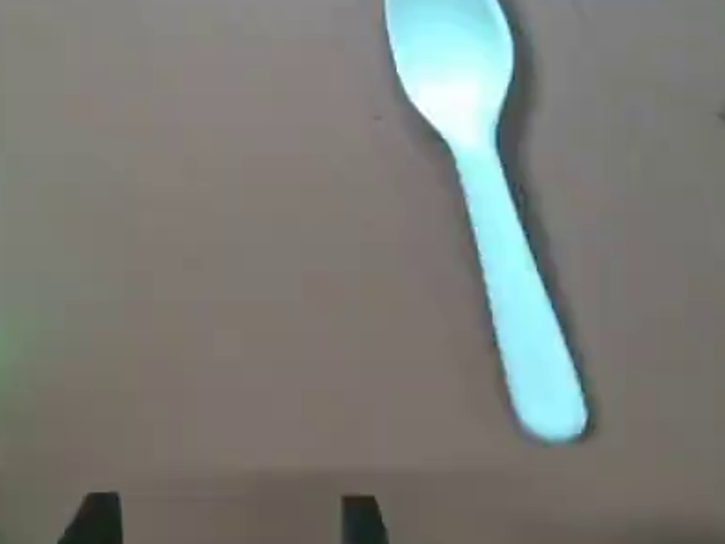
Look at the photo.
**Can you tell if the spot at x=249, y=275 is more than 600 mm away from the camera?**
Nope.

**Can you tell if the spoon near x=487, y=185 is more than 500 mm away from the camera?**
Nope.

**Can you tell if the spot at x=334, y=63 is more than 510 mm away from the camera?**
Nope.

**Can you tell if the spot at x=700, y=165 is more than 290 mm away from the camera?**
Nope.

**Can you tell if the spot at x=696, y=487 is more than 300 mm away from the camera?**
Nope.

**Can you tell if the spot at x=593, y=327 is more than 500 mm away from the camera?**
Nope.

